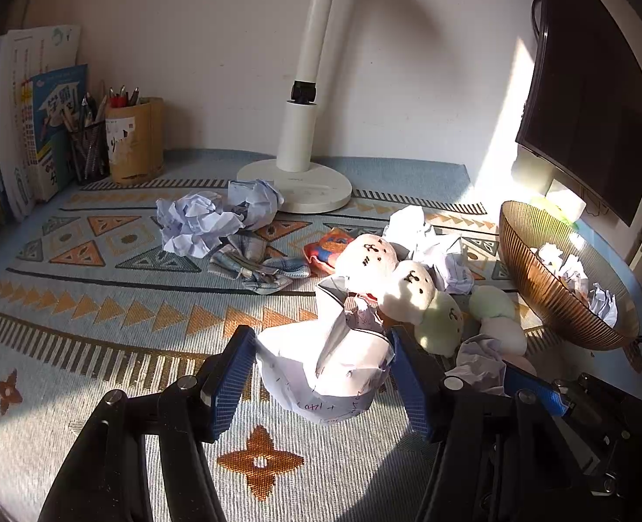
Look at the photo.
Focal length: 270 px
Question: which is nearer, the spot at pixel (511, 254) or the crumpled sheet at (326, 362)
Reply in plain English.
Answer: The crumpled sheet at (326, 362) sits closer.

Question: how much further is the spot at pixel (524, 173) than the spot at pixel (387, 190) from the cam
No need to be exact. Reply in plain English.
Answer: Around 67 mm, I think.

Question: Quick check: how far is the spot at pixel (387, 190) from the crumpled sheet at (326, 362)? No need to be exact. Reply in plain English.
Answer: Around 373 mm, point to point.

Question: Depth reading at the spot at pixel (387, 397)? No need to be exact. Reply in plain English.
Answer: 151 mm from the camera.

